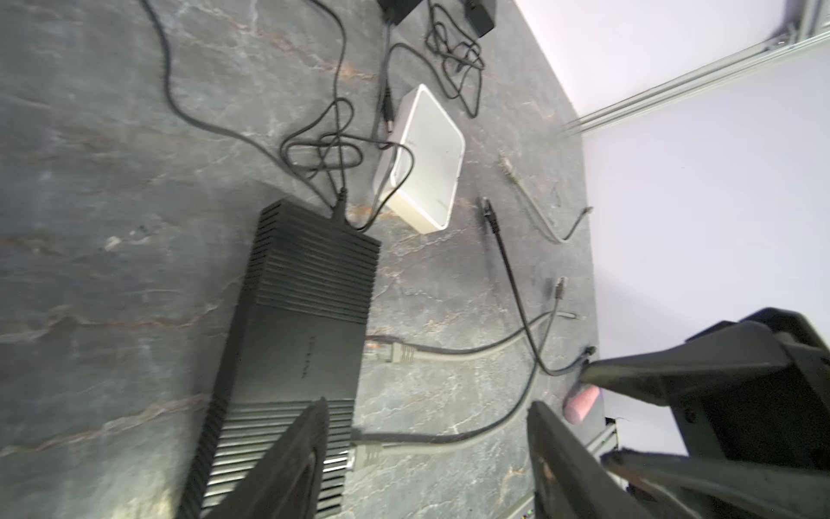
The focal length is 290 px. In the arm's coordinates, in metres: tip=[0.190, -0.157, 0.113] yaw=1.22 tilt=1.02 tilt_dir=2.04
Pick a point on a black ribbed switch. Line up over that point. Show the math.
Black ribbed switch: pixel (296, 323)
Going straight down, the gripper lands at: (300, 388)
Offset right in the image ≈ -0.005 m
Offset up in the image ≈ 0.029 m
Image right, in the arm's axes = (cos(yaw), sin(yaw)) = (cos(1.22), sin(1.22)) = (0.344, 0.939)
Image up, in the arm's axes = (-sin(yaw), cos(yaw)) = (-0.939, 0.344)
Move = offset right × image right + offset up × image up = -0.005 × (0.344, 0.939) + 0.029 × (-0.939, 0.344) = (-0.029, 0.005) m
New position = tip + move = (0.190, -0.157) + (-0.029, 0.005) = (0.161, -0.152) m
Length of the move = √((-0.029)² + 0.005²) = 0.029 m
Lined up before moving (within 0.02 m)? 0.029 ≥ 0.02, so no
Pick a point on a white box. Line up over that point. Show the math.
White box: pixel (427, 157)
Going straight down, the gripper lands at: (300, 388)
Offset right in the image ≈ 0.095 m
Offset up in the image ≈ 0.154 m
Image right, in the arm's axes = (cos(yaw), sin(yaw)) = (cos(1.22), sin(1.22)) = (0.344, 0.939)
Image up, in the arm's axes = (-sin(yaw), cos(yaw)) = (-0.939, 0.344)
Move = offset right × image right + offset up × image up = 0.095 × (0.344, 0.939) + 0.154 × (-0.939, 0.344) = (-0.112, 0.142) m
New position = tip + move = (0.190, -0.157) + (-0.112, 0.142) = (0.078, -0.015) m
Length of the move = √((-0.112)² + 0.142²) = 0.181 m
Lined up before moving (within 0.02 m)? 0.181 ≥ 0.02, so no
